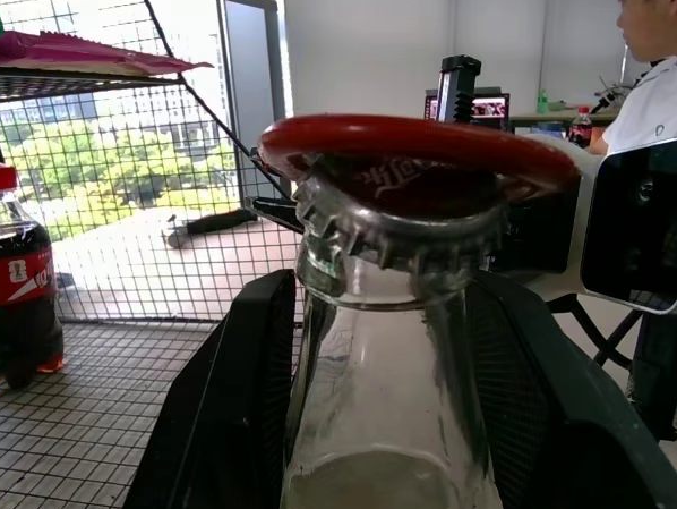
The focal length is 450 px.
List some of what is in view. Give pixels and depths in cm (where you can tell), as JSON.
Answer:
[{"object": "metal cap", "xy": [396, 236], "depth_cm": 6.7}, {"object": "person", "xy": [661, 59]}]

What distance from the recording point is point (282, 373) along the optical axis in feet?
0.273

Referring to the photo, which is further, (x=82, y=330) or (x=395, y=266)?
(x=82, y=330)

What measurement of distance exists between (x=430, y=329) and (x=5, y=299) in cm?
32.6

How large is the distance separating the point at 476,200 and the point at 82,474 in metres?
0.257

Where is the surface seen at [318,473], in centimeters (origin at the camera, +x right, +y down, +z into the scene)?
(-0.3, 4.0, 8.1)

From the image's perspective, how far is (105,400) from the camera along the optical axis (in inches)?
11.38

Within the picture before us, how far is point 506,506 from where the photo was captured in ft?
0.248

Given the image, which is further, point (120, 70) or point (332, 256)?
point (120, 70)

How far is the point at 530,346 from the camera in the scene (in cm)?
6.8

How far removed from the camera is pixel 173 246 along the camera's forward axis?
1.968 ft

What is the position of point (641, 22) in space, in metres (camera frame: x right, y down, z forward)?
(0.615, -0.473, 0.892)

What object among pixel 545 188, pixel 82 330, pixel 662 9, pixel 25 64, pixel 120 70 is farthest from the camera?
pixel 662 9

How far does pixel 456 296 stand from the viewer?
0.254 ft

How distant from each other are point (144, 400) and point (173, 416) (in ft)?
0.846

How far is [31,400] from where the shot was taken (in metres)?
0.293

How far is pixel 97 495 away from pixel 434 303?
0.740ft

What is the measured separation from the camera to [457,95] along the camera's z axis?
0.492 ft
